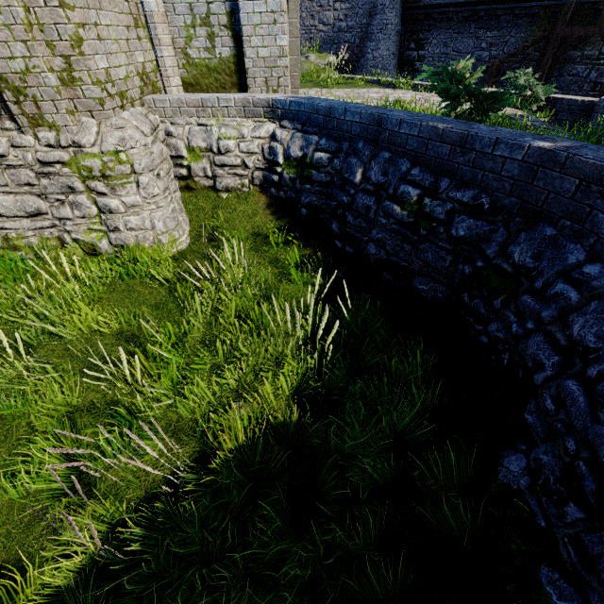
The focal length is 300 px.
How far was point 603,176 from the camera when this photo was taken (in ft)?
8.91

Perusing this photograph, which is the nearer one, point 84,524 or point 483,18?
point 84,524

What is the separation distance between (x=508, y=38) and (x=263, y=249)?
24441 mm

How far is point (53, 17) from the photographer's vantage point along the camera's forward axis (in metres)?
4.49

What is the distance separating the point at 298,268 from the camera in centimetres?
588

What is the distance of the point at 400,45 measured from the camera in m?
23.0

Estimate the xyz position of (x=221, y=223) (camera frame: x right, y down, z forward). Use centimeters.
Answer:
(-181, -177, 679)

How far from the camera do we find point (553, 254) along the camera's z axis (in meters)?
3.08

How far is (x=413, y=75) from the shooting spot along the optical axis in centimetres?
2336

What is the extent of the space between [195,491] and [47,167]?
6.20m

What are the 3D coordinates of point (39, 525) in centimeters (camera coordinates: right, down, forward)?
(-259, 220, 297)

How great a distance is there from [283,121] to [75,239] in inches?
195

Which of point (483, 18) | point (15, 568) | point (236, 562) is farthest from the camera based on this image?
point (483, 18)

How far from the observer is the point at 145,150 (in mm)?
5770

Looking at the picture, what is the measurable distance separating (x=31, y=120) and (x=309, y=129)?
4.82 m

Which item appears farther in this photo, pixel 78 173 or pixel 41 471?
pixel 78 173

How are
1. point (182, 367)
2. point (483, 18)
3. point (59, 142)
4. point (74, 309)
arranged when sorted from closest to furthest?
point (182, 367) → point (74, 309) → point (59, 142) → point (483, 18)

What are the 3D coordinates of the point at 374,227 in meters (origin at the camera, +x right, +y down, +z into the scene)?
(1.17, -1.21, 4.91)

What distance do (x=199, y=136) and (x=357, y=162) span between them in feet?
11.7

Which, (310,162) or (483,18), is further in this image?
(483,18)

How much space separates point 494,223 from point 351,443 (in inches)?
121

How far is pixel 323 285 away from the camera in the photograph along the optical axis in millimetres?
5539

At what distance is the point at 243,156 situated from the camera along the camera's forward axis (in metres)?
6.32
